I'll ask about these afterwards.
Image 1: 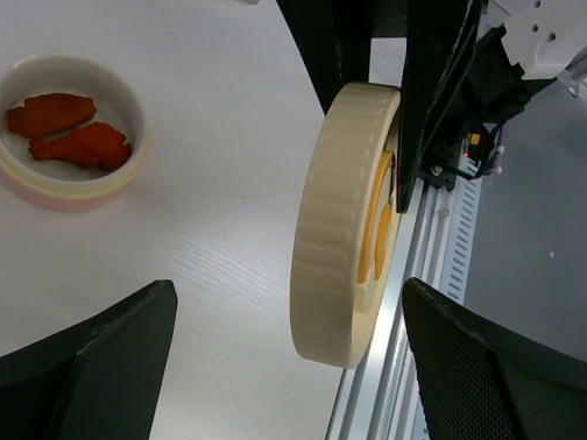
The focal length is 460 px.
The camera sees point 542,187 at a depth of 27 inches.
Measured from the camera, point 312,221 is 6 inches away.
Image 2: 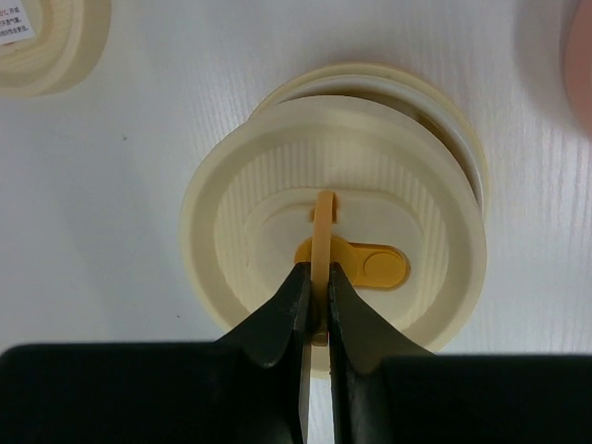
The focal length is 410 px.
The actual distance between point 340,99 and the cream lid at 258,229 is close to 2 inches.
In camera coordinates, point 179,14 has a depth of 8 inches.
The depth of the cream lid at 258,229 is 6 inches.
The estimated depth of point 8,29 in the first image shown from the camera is 15 inches.
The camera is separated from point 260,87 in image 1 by 19 inches.
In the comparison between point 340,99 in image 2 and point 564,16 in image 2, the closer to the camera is point 340,99 in image 2.
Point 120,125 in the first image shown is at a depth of 15 inches.
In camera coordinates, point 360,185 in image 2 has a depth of 6 inches.
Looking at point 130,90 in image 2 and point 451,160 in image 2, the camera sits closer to point 451,160 in image 2.
